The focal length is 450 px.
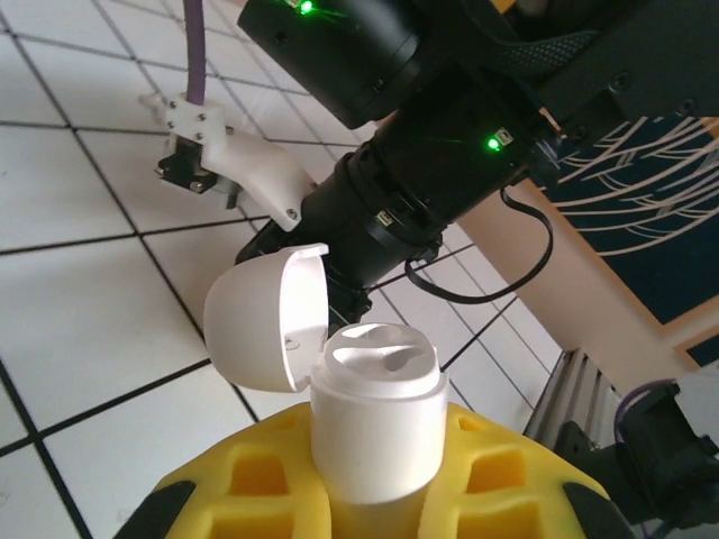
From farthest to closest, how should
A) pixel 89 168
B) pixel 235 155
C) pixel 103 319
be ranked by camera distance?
pixel 89 168, pixel 103 319, pixel 235 155

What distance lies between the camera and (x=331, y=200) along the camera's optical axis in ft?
0.68

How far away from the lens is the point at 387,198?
0.19 meters

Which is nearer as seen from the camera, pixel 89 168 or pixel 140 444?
pixel 140 444

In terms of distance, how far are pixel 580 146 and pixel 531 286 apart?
586mm

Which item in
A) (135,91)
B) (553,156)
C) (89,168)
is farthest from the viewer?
(135,91)

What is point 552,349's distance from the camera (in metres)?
0.62

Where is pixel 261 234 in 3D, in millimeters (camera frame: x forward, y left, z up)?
(212, 46, 18)

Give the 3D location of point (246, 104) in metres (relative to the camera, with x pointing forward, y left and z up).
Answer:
(0.498, 0.125, 0.188)

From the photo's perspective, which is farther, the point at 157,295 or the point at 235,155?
the point at 157,295

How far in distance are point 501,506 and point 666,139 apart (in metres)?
0.69

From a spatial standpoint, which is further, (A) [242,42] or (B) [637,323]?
(B) [637,323]

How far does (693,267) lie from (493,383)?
1.177 ft

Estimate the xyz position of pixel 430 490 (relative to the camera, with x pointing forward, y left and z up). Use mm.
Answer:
(60, -10, -30)

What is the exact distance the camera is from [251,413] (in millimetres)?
266

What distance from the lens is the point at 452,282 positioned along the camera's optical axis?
54.8cm

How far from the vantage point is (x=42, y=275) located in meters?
0.24

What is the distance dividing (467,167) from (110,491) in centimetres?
21.1

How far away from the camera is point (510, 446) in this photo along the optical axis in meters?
0.07

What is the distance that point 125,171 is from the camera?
0.32 meters

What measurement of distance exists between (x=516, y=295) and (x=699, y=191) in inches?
10.49

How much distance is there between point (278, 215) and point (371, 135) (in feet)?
1.70

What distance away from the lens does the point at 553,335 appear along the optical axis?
2.314 feet
